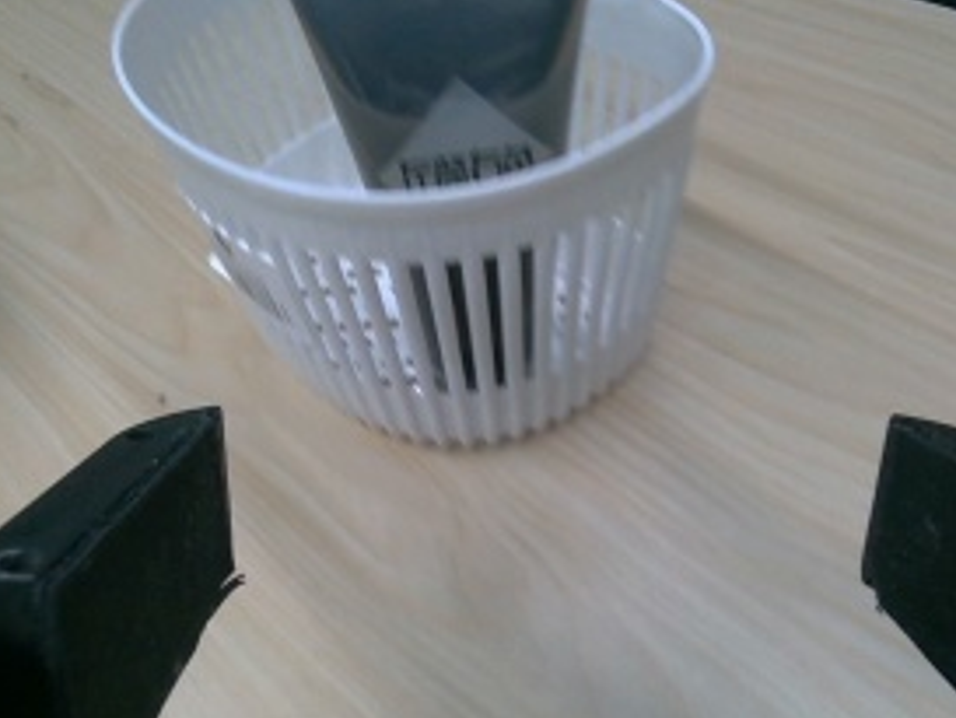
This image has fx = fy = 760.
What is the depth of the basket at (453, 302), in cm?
18.4
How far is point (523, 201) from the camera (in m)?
0.151
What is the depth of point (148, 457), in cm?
7.8
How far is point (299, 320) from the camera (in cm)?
19.8
